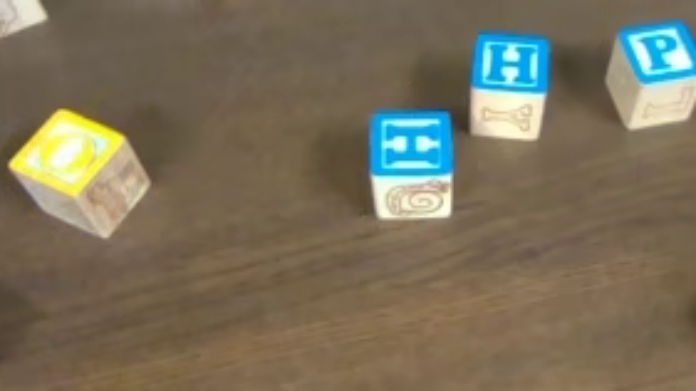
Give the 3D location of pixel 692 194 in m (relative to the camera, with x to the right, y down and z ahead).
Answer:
(0.143, -0.002, 0.319)

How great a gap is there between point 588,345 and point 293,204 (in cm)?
13.0

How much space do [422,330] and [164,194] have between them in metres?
0.120

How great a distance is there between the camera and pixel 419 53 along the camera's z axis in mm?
376

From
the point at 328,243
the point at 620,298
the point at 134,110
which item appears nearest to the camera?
the point at 620,298

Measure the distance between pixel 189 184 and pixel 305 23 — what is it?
9.8 cm

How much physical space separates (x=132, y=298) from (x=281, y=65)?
0.406ft

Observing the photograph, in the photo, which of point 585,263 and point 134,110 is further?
point 134,110

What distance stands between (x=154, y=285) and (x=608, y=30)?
0.753 feet

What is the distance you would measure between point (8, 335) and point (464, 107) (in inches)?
7.78

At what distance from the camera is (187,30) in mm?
395

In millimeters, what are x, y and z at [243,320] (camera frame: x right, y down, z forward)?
(-37, 47, 309)

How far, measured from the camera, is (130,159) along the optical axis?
0.330 metres

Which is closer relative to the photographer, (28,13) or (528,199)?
(528,199)

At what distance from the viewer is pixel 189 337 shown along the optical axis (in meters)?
0.307

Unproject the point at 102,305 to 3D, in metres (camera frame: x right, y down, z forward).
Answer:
(-0.088, 0.042, 0.319)

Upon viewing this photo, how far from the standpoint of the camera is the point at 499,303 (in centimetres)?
30.1

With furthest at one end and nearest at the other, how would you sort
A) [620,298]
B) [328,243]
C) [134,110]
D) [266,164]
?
[134,110] → [266,164] → [328,243] → [620,298]

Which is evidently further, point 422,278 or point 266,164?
point 266,164

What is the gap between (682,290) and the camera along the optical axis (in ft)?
0.967

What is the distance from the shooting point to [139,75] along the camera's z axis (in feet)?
1.252

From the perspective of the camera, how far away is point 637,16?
0.378 m

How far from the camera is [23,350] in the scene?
1.023 feet
